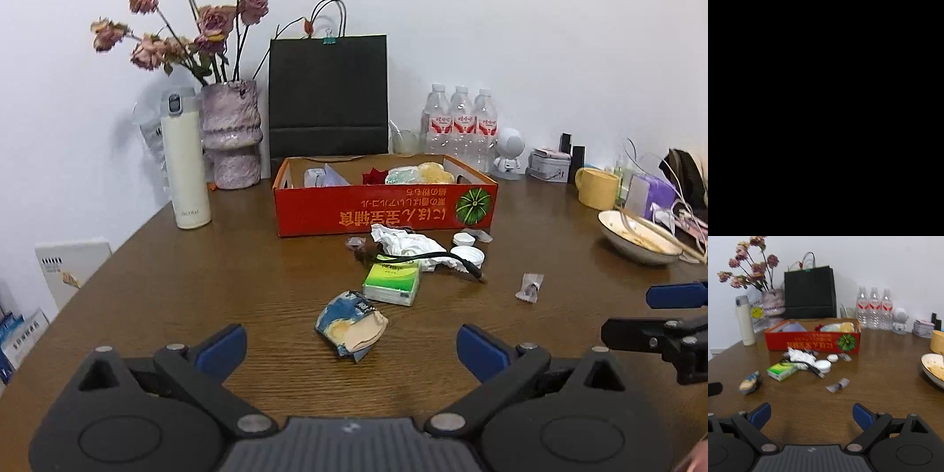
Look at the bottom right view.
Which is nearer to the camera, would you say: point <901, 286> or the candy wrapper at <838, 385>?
candy wrapper at <838, 385>
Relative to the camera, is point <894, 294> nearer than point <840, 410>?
No
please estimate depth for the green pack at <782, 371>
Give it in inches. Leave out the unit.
13.2
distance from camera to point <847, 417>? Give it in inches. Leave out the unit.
8.9
